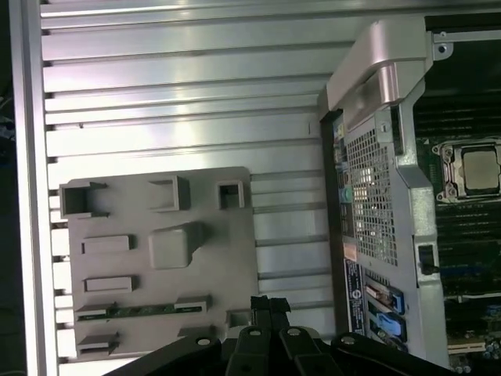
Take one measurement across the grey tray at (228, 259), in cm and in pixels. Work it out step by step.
Actual size: about 21.8 cm
Edges: (70, 270), (256, 254)
Apparent size = sqrt((256 - 70)^2 + (270 - 254)^2) = 187 px
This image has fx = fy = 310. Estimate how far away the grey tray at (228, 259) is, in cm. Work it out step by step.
Depth = focal length * actual size / apparent size = 310 * 21.8 / 187 = 36.1 cm
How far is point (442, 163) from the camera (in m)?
0.359
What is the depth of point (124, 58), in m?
0.379
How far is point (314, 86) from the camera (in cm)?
38.1
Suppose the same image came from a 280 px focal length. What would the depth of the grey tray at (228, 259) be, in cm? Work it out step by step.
Depth = focal length * actual size / apparent size = 280 * 21.8 / 187 = 32.6 cm
